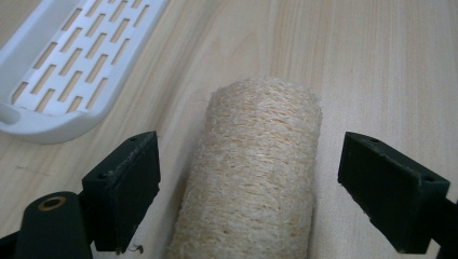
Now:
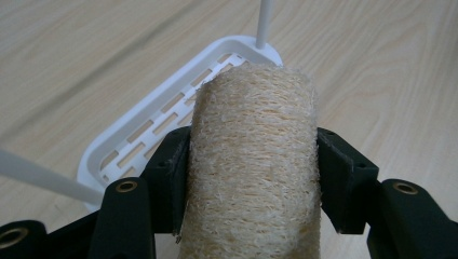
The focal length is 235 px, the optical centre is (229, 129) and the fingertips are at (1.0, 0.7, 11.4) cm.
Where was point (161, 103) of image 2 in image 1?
[57, 22]
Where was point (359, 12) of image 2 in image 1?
out of view
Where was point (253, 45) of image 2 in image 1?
out of view
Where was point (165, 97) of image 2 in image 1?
[60, 13]
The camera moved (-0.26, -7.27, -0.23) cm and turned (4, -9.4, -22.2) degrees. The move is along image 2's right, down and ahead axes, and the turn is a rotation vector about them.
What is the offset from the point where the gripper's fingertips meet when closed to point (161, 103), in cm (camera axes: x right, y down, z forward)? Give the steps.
In image 1: (57, 22)
Lens distortion: small
Without the rotation = (57, 22) rotated by (-4, 9.4, 22.2) degrees = (156, 5)
Parallax in y = 5 - 103 = -98 px
Pixels from centre = 5 - 129 = -124 px
Depth = (focal length · move down - pixels from centre · move ahead) / parallax = (235 · (-7.27) - (-124) · (-0.23)) / (-98) = (-1708.45 - 28.52) / (-98) = -1736.97 / (-98) = 17.7 cm
Right of the camera = (x - centre x) · depth / focal length = (161 - 229) · 17.7 / 235 = -5.1 cm
Down from the camera = (y - centre y) · depth / focal length = (103 - 129) · 17.7 / 235 = -2.0 cm
From the fingertips = (right, down, depth) - fingertips = (-5.1, -2.0, 17.7) - (1.0, 0.7, 11.4) = (-6.1, -2.7, 6.3) cm
Would the fingertips close on that exact spot? no
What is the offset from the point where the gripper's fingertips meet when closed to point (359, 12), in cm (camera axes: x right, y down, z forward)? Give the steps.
In image 1: out of view, so can't triangulate
Depth ≈ 23.2 cm
Right of the camera ≈ 13.0 cm
Down from the camera ≈ -11.7 cm
From the fingertips = (right, down, depth) - fingertips = (13.0, -11.7, 23.2) - (1.0, 0.7, 11.4) = (12.0, -12.4, 11.8) cm
Would the fingertips close on that exact spot? no
